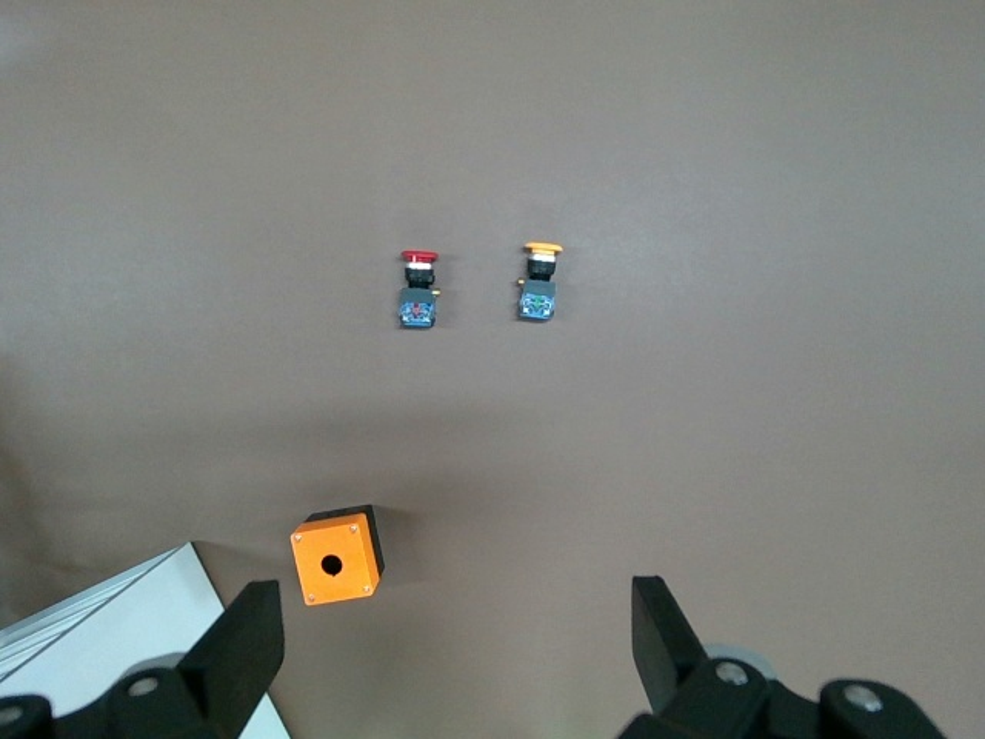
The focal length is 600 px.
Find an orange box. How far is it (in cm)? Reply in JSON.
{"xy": [336, 545], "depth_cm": 59.9}
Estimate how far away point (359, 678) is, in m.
0.679
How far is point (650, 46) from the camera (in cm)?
60.8
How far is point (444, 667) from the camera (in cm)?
67.7
